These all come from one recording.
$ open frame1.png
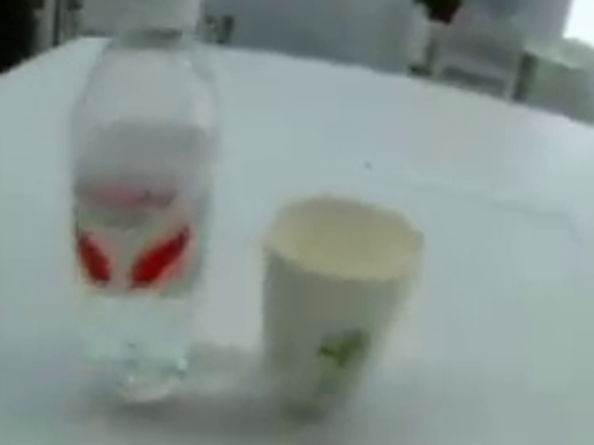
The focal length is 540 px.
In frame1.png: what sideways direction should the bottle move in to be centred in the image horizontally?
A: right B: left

A

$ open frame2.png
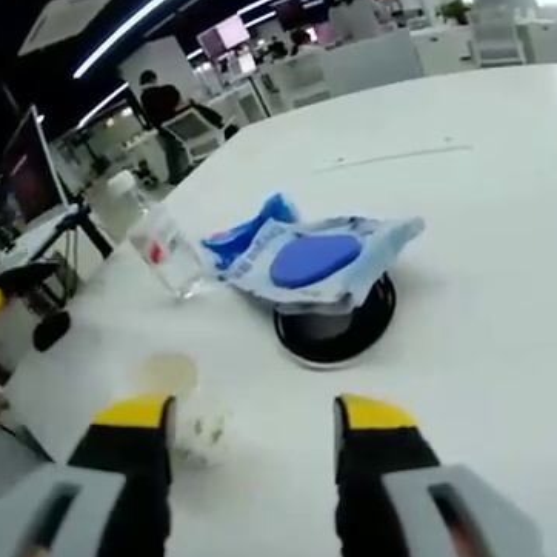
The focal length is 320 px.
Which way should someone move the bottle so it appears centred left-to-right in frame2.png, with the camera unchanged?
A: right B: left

A

